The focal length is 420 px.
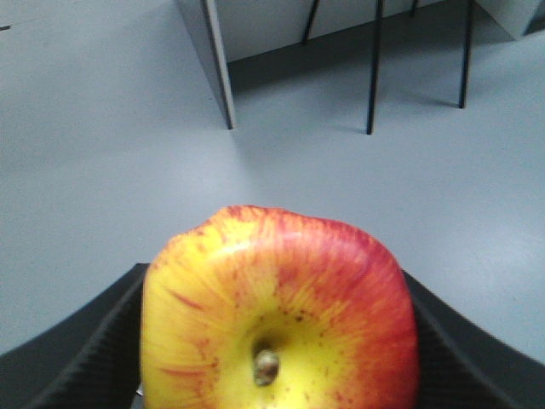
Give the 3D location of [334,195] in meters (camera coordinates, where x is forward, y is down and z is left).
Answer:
(1.342, 0.016, -0.196)

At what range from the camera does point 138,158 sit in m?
1.445

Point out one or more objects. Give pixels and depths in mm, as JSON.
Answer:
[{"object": "apple", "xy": [281, 316], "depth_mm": 88}]

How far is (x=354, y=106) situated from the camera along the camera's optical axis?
1.541 m

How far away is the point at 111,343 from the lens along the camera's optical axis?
0.083 metres

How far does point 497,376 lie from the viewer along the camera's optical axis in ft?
0.225

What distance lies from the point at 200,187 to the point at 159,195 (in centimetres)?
13.3

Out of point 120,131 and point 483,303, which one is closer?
point 483,303

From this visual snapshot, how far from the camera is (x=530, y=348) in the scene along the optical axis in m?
1.083

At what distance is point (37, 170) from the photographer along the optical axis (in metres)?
1.437

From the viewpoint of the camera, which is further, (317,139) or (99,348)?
(317,139)

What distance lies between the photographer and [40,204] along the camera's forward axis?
136.9cm

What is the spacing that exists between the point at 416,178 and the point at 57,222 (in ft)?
3.782

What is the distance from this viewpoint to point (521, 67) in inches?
63.62

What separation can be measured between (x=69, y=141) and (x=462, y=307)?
4.454 feet

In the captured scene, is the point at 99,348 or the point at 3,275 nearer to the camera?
the point at 99,348

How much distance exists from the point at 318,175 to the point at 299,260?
1.306 meters

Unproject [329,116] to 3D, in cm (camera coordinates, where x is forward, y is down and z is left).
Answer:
(152.0, -26.9, -20.4)
